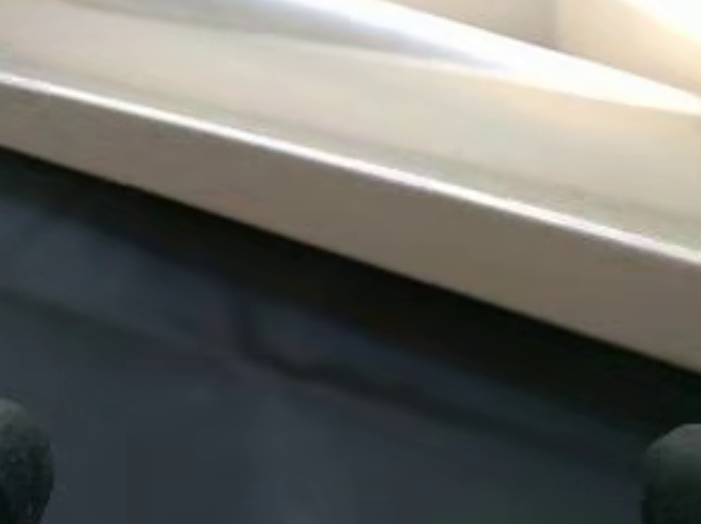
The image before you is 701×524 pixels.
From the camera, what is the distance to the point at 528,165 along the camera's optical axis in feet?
0.920

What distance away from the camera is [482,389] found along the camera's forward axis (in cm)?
23.6

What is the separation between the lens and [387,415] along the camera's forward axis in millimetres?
233

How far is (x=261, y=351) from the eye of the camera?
0.257 metres

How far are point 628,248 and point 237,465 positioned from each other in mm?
101

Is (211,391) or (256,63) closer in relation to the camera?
(211,391)

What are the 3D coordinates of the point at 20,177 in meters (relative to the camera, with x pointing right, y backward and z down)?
(-0.121, -0.351, -0.031)

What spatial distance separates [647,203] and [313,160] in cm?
8.8

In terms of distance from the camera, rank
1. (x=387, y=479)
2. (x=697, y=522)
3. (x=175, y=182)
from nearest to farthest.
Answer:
(x=697, y=522) < (x=387, y=479) < (x=175, y=182)

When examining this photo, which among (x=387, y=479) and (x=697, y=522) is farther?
(x=387, y=479)

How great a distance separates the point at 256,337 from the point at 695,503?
0.183 metres

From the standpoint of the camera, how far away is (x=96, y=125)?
1.032 ft

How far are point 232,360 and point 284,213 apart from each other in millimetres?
47

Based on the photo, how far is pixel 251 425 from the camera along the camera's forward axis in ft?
0.780

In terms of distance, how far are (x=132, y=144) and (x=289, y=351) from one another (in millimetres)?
96

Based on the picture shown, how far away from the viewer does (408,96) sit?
29.6 cm

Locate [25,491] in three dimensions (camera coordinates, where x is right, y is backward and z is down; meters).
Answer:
(-0.031, -0.089, 0.022)

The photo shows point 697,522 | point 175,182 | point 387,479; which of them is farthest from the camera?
point 175,182

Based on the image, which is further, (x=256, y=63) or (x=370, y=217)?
(x=256, y=63)

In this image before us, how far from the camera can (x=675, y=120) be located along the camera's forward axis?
245 millimetres

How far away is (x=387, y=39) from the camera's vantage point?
0.299 meters

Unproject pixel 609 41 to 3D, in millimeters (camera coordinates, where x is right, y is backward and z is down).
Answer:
(79, -308, -67)

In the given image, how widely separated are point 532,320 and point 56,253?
15.4 centimetres
